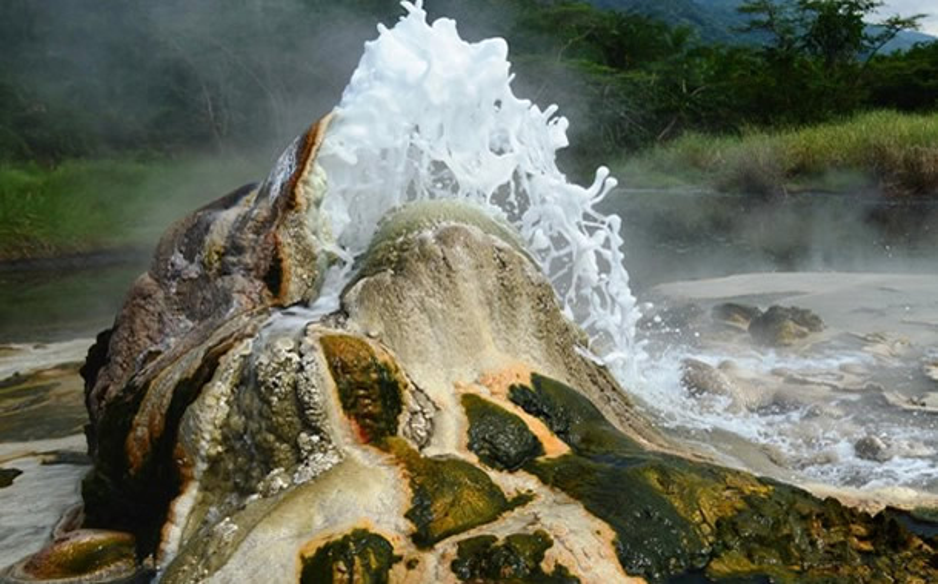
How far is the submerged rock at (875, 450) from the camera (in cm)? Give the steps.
Edges: (853, 448), (892, 455)
Real size ~ 17.3 cm
Size in pixels = sqrt((892 - 853)**2 + (455 - 448)**2) = 40 px
Focal length ~ 910 px
Depth = focal length * real size / size in pixels = 910 * 17.3 / 40 = 393.6 cm
